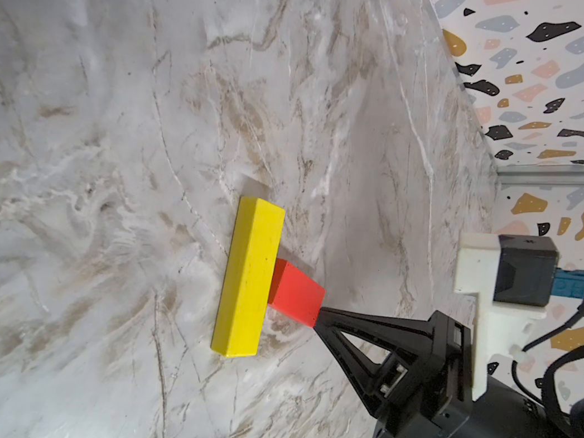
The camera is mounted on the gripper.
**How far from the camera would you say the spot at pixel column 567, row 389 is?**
~76.8 centimeters

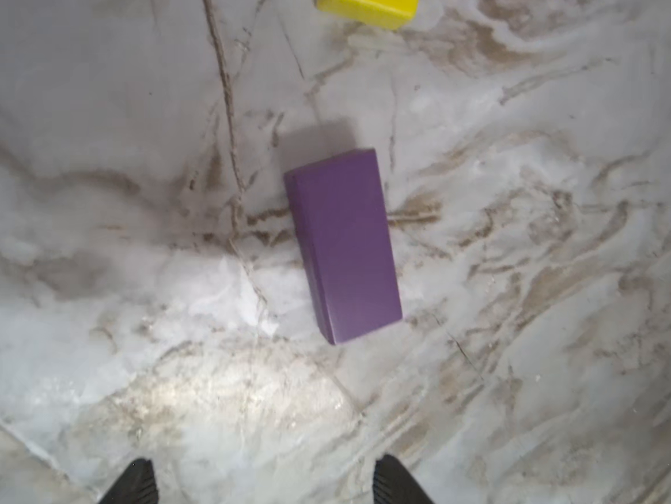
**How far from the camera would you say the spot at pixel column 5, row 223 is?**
~10.3 centimeters

